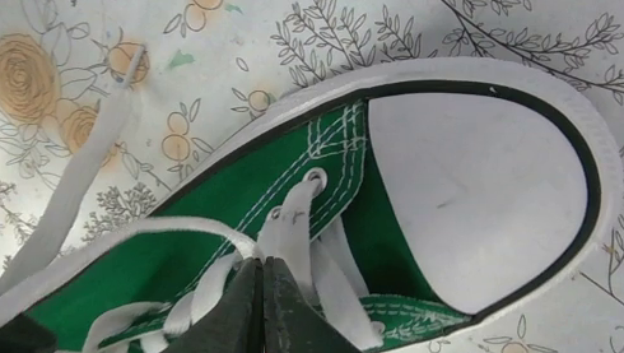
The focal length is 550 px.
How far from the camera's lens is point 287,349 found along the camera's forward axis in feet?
0.27

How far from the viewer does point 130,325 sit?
0.579ft

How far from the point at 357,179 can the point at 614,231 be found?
90 millimetres

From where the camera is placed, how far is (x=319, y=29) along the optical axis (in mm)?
194

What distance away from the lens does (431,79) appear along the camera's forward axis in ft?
0.51

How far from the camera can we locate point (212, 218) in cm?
18.6

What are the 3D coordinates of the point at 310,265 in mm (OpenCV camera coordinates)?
(-1, 26, 158)

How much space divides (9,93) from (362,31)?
161 millimetres

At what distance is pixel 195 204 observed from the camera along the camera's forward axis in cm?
19.0

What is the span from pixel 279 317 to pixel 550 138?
0.297 ft

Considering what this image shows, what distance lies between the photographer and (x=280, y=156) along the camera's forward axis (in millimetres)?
175

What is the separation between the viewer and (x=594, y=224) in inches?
5.90

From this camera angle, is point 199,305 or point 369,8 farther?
point 369,8

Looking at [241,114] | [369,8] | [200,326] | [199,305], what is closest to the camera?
[200,326]

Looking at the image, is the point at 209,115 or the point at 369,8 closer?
the point at 369,8

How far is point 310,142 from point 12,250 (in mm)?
184

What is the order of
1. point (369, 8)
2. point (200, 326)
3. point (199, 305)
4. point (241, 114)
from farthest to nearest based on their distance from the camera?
point (241, 114), point (369, 8), point (199, 305), point (200, 326)

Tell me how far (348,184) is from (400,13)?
0.06 metres

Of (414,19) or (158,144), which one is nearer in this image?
(414,19)

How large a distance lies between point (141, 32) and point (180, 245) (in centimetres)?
8.8

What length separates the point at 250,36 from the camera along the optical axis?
202 mm

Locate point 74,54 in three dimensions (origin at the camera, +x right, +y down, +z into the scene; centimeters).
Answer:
(-9.9, -5.1, 22.4)

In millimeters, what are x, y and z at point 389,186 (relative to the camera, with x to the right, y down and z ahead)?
(21, 3, 158)
